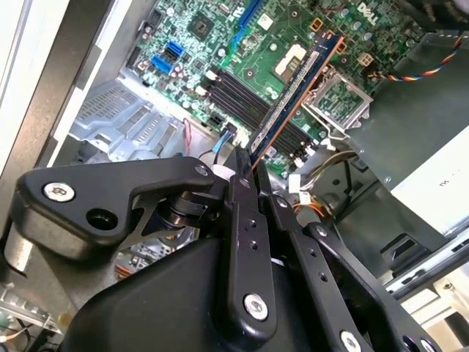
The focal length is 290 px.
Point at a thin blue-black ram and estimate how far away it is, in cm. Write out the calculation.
Location: (297, 92)
Opposite edges: (250, 158), (333, 33)
Apparent size = √((333 - 250)² + (158 - 33)²) = 150 px
Actual size ≈ 6.7 cm
Depth = focal length × actual size / apparent size = 290 × 6.7 / 150 = 13.0 cm
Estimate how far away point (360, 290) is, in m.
0.094
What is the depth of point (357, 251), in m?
0.354
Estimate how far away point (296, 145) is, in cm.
36.6
